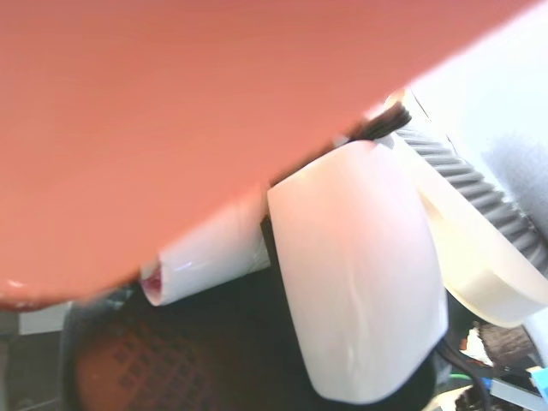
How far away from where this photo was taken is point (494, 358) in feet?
1.092

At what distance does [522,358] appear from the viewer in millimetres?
329

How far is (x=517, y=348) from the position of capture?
1.071ft

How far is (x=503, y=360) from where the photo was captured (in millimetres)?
329

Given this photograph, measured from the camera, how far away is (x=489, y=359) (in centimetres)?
33.5
